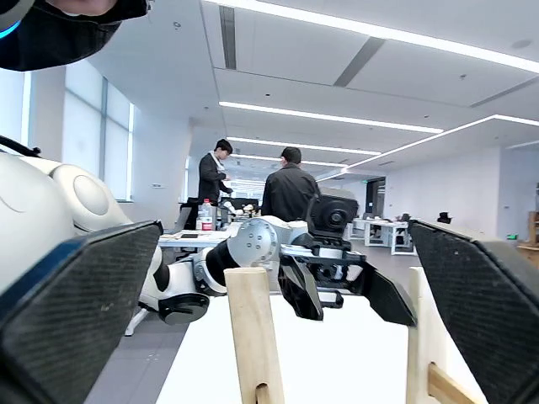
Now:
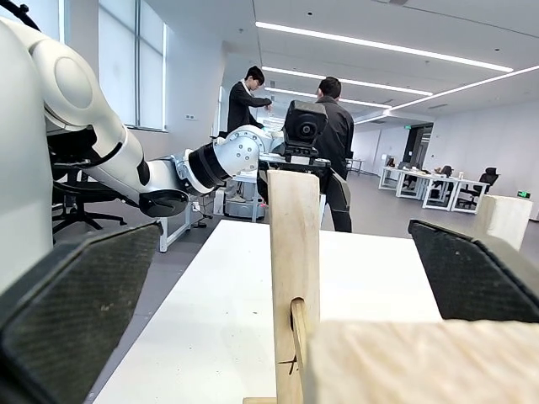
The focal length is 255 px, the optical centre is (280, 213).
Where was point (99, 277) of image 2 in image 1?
on the gripper
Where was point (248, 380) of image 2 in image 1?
out of view
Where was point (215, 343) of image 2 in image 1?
out of view
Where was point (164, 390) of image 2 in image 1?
out of view
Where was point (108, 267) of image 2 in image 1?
on the gripper
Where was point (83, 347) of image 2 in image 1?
on the gripper
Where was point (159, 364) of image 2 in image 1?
out of view
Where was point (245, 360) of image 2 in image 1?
out of view
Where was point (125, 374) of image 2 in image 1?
out of view
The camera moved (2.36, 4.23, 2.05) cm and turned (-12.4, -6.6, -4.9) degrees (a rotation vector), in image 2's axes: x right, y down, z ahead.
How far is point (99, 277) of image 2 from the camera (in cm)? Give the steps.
Match in image 1: it moves with the camera, so can't triangulate
Depth ≈ 6.4 cm
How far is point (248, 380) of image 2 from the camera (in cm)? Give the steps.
Match in image 1: out of view, so can't triangulate
Depth ≈ 28.5 cm
